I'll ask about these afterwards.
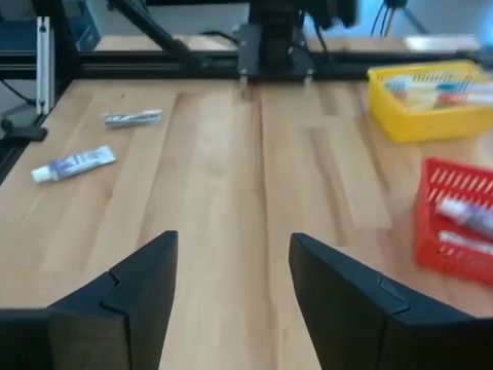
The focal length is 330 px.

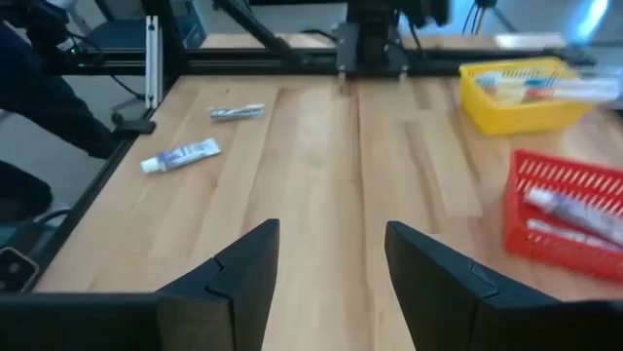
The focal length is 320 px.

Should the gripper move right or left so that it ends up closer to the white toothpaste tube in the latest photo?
left
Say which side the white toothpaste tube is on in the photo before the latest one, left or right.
left
